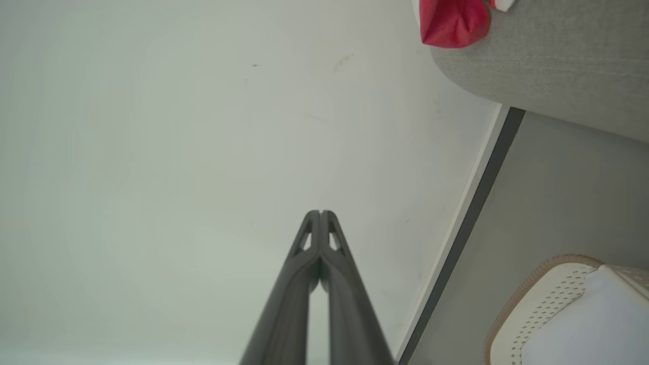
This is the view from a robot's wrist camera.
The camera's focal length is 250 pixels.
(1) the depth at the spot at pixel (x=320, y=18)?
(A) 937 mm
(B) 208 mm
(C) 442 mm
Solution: (C) 442 mm
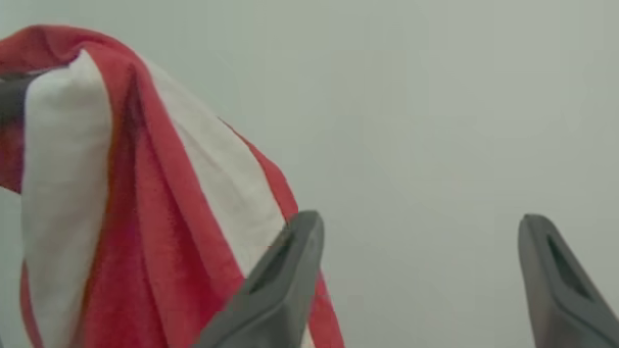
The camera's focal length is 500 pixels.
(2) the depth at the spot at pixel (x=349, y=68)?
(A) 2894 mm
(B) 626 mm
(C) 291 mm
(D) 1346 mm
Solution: (B) 626 mm
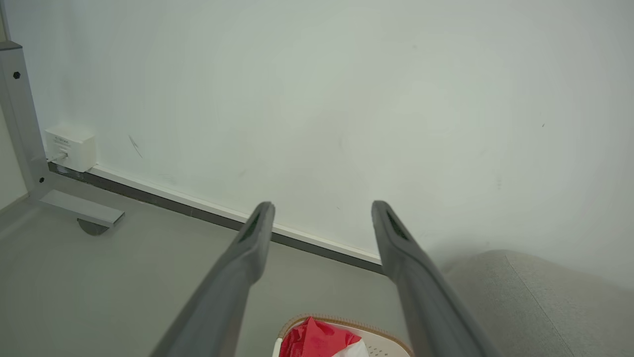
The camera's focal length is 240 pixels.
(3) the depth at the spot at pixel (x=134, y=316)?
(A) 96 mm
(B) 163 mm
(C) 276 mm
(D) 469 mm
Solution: (D) 469 mm
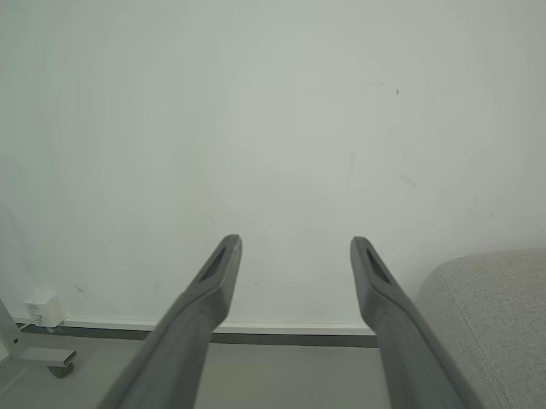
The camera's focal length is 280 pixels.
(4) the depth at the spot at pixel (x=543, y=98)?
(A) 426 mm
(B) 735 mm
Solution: (A) 426 mm
